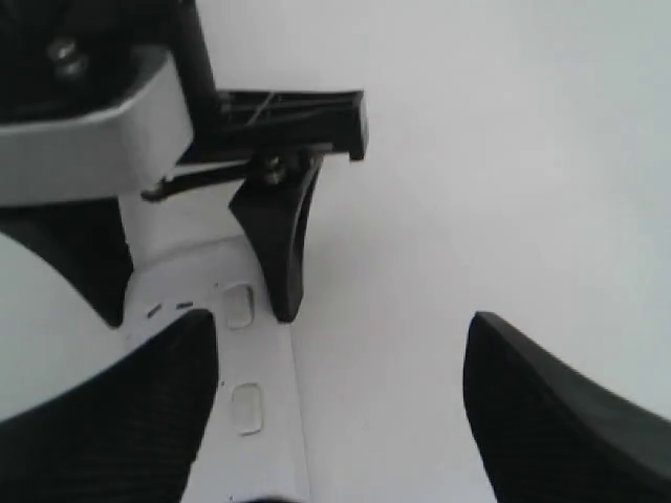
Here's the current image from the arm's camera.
d_depth(point <610, 118>, point <181, 323>) = 147 mm
camera range to point <618, 369> = 220 mm
farthest of point <269, 232> and point <568, 391> = Point <269, 232>
depth reading for point <559, 464> = 75 mm
point <153, 228> depth from viewpoint = 282 mm
